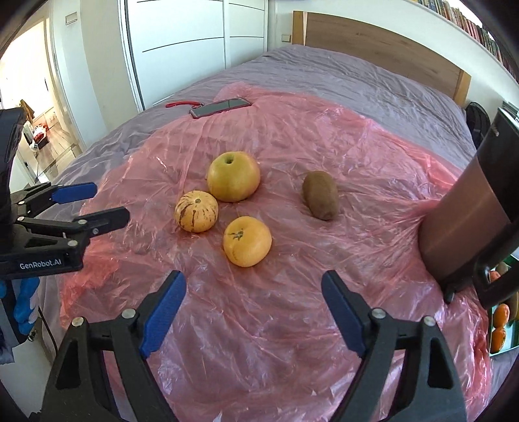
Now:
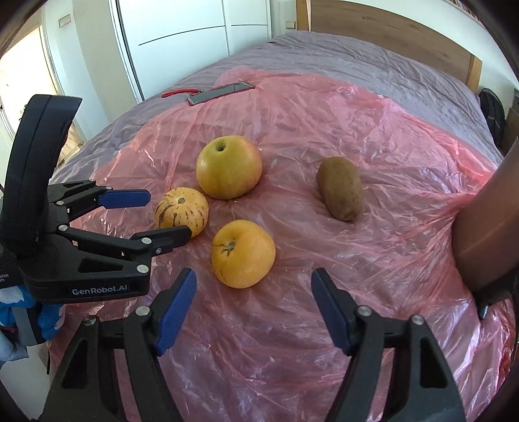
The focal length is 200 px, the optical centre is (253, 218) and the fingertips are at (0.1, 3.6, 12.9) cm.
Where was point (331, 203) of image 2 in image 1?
[313, 207]
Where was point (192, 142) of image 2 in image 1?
[199, 153]
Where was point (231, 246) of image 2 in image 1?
[240, 234]
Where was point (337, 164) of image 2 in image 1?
[319, 177]
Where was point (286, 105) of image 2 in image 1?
[280, 125]
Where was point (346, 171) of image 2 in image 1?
[325, 183]
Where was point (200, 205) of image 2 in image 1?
[213, 205]
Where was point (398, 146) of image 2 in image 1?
[372, 162]
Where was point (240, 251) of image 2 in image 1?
[247, 238]
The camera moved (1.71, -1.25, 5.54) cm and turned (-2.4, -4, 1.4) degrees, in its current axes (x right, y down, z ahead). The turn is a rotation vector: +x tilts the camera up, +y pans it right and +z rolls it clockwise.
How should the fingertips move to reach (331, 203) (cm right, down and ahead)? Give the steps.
In image 1: (313, 207)
Lens distortion: small
Without the rotation = (313, 207) rotated by (2.4, 4, -1.4) degrees = (328, 197)
Disparity in y = 197 − 203 = -6 px, too small to triangulate
Depth ≈ 17.4 cm
Right of the camera ≈ 7.2 cm
Down from the camera ≈ -1.3 cm
From the fingertips = (right, down, depth) − fingertips = (7.2, -1.3, 17.4) − (0.1, 3.6, 12.9) = (7.1, -4.9, 4.5) cm
Would closing now pinch that exact spot? no
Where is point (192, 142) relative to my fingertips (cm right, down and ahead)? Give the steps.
In image 1: (199, 153)
Lens distortion: too large to triangulate
Depth ≈ 25.9 cm
Right of the camera ≈ -8.6 cm
Down from the camera ≈ -10.7 cm
From the fingertips = (right, down, depth) − fingertips = (-8.6, -10.7, 25.9) − (0.1, 3.6, 12.9) = (-8.7, -14.3, 13.0) cm
Would closing now pinch that exact spot? no
